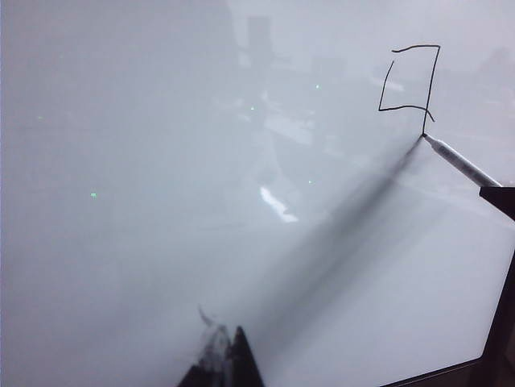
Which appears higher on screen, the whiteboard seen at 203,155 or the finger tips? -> The whiteboard seen at 203,155.
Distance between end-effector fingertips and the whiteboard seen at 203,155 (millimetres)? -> 279 mm.
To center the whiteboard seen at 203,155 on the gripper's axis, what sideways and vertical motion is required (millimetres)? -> 53 mm to the left, then 60 mm down.
